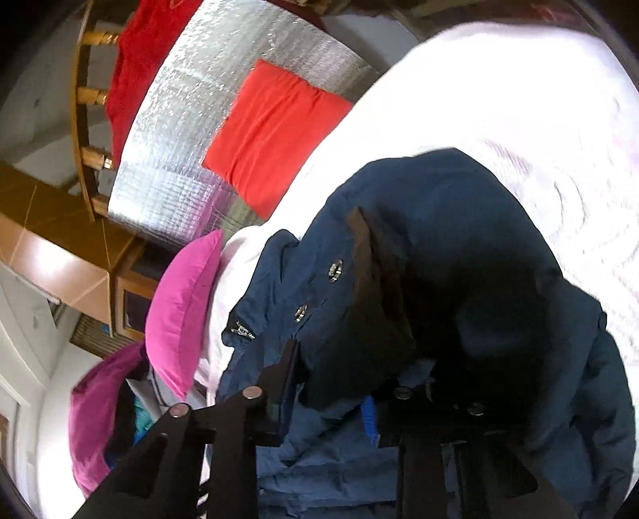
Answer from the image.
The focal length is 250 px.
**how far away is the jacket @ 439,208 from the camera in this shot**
about 0.107 m

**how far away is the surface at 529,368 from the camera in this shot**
about 0.064 m

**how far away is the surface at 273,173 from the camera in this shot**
about 0.574 m

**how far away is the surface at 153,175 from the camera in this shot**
about 0.657 m

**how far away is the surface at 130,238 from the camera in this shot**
about 0.780 m

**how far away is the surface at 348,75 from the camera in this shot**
about 0.586 m

